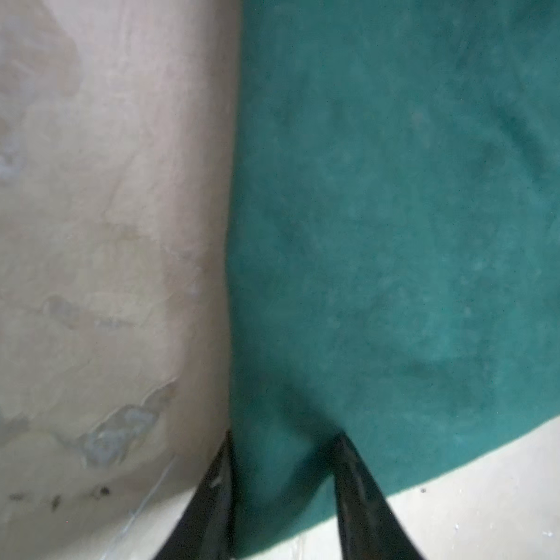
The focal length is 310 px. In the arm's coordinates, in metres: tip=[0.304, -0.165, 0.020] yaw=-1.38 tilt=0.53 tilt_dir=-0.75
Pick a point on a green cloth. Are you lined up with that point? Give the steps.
Green cloth: at (463, 141)
Spot straight below the gripper: (285, 452)
Offset right in the picture ~ 0.054 m
Offset up in the picture ~ 0.085 m
Picture right, in the arm's axes = (cos(yaw), sin(yaw)) = (cos(-1.38), sin(-1.38)) = (0.190, -0.982)
Picture up, in the arm's axes = (-sin(yaw), cos(yaw)) = (0.982, 0.190)
Move = offset right * picture right + offset up * picture up = 0.054 * (0.190, -0.982) + 0.085 * (0.982, 0.190) = (0.094, -0.037) m
Goal = tip + move = (0.304, -0.165) + (0.094, -0.037) = (0.398, -0.202) m
Length of the move = sqrt(0.094**2 + (-0.037)**2) = 0.101 m
Lined up (within 0.02 m)? 0.101 >= 0.02, so no
